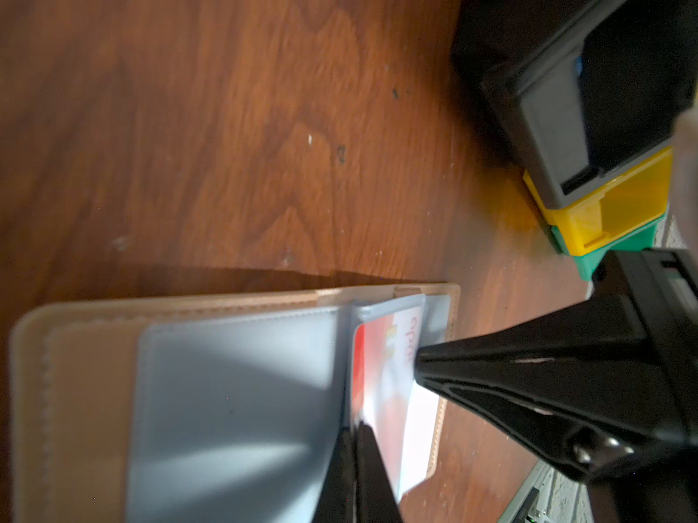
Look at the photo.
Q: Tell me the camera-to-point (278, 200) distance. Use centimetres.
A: 8.1 cm.
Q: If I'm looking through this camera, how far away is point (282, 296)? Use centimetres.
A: 8.5 cm.
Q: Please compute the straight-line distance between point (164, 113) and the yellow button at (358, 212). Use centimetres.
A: There isn't a yellow button in this view.
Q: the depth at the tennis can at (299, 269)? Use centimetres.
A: The camera can't see the tennis can from here.
